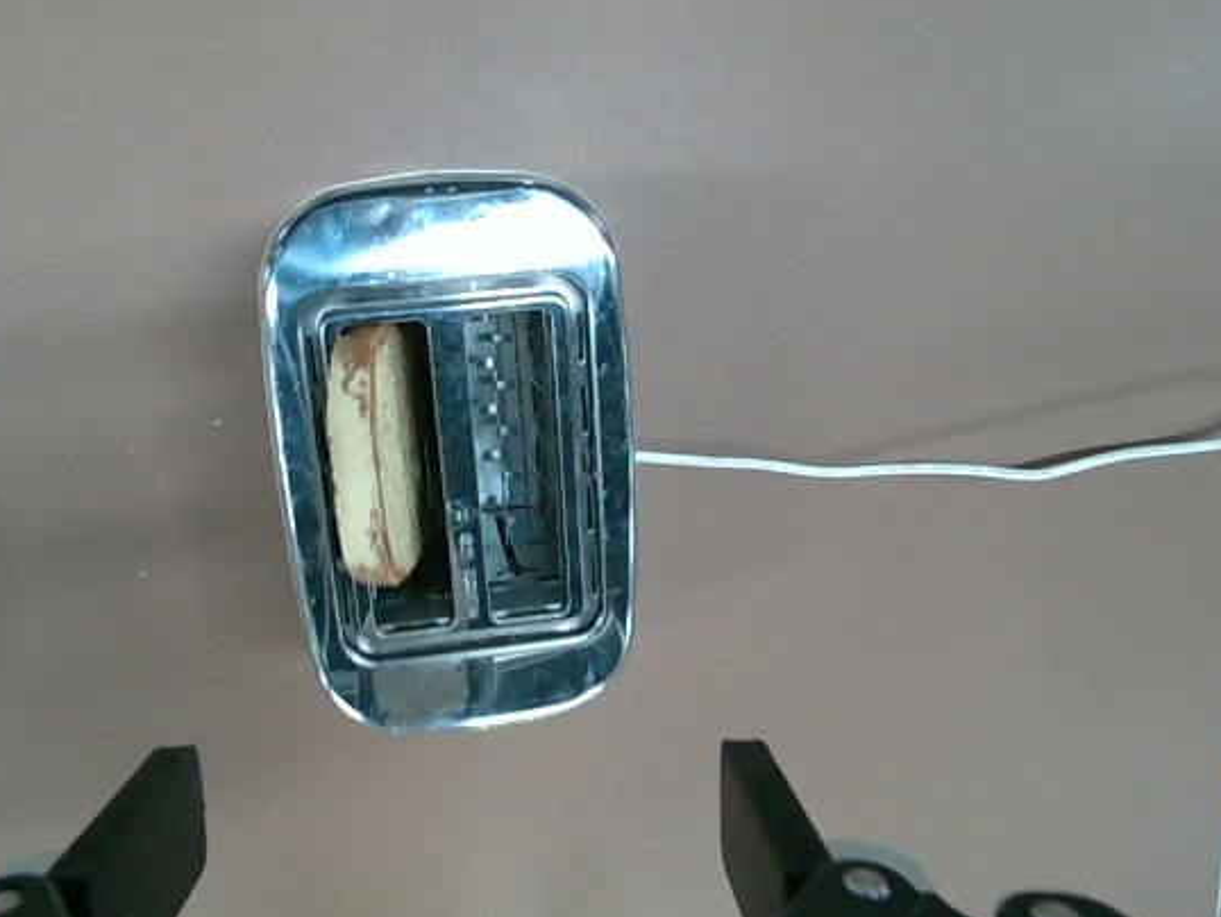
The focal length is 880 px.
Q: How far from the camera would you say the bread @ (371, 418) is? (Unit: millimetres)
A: 343 millimetres, roughly.
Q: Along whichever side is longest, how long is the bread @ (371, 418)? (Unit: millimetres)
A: 103 millimetres, roughly.
